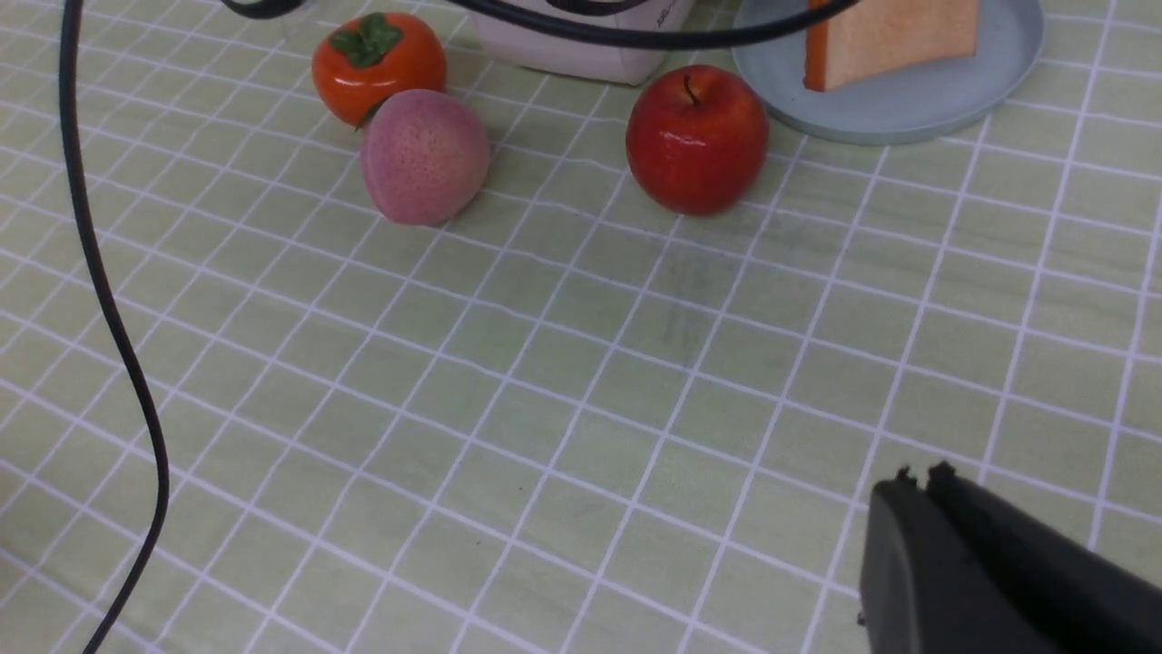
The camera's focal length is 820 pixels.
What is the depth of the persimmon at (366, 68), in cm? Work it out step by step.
Real size ≈ 8.9 cm
Opposite edges: (317, 90), (438, 38)
Size in pixels = √((438 − 317)² + (90 − 38)²) = 132 px
Distance from the camera = focal length × real size ÷ size in pixels = 820 × 8.9 ÷ 132 = 55.3 cm
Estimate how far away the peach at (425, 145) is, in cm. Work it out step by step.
Real size ≈ 8.0 cm
Opposite edges: (425, 89), (425, 224)
Size in pixels = 224 − 89 = 135 px
Distance from the camera = focal length × real size ÷ size in pixels = 820 × 8.0 ÷ 135 = 48.6 cm
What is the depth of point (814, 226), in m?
0.47
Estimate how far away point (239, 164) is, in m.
0.60
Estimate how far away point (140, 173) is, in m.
0.62
